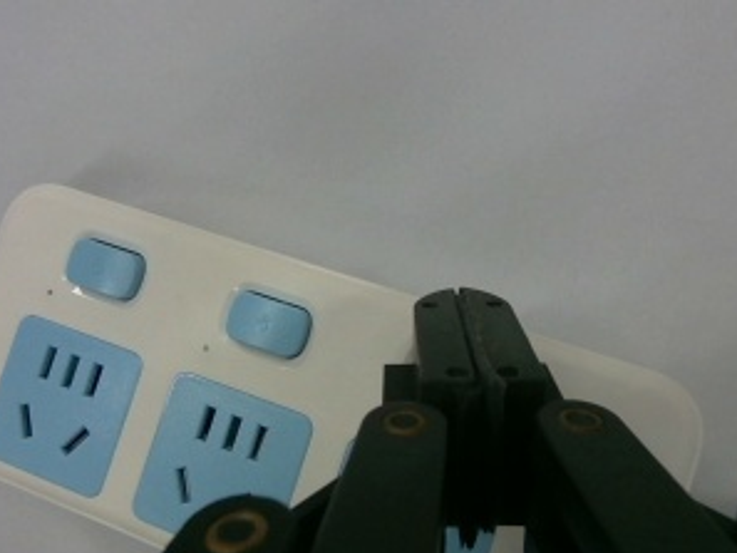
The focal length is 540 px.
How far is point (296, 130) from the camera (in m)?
0.15
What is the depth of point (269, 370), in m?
0.12
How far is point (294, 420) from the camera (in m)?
0.12
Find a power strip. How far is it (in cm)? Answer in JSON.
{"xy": [165, 385], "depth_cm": 12.0}
